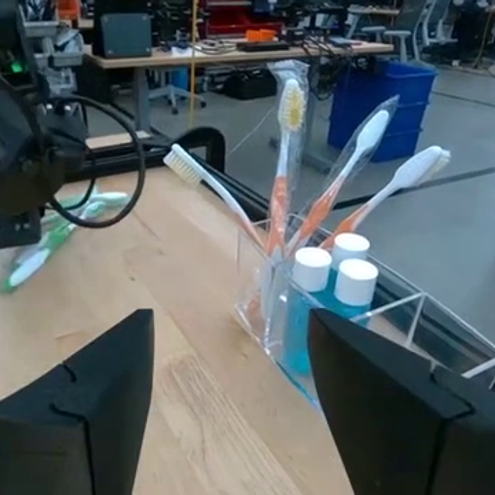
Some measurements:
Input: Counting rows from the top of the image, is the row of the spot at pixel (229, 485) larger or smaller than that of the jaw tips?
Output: larger
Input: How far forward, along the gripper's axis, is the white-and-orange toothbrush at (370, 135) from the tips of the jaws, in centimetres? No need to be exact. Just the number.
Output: 23
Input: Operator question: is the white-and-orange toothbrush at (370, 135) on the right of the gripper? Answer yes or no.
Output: yes
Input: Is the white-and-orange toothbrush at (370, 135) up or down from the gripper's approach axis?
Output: up
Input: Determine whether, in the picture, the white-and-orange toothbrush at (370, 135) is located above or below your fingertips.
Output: above
